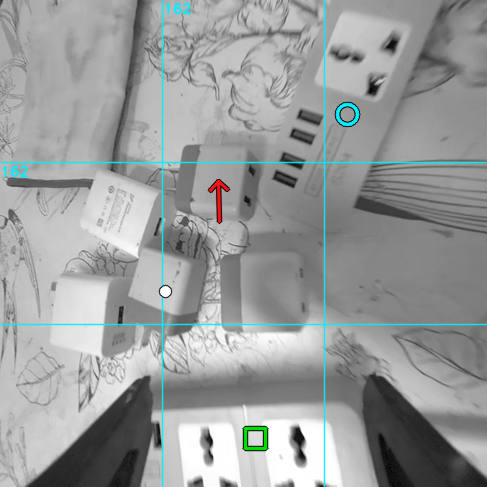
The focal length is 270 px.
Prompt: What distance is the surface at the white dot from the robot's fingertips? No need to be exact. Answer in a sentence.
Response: The surface at the white dot is 0.10m away.

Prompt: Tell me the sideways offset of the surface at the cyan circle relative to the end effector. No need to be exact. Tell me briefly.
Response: Maybe 0.04m to the right.

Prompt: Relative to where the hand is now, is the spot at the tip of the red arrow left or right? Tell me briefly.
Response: Left, no doubt.

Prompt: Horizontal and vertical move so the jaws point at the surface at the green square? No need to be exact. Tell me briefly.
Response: About 0.00m to the left and 0.06m down.

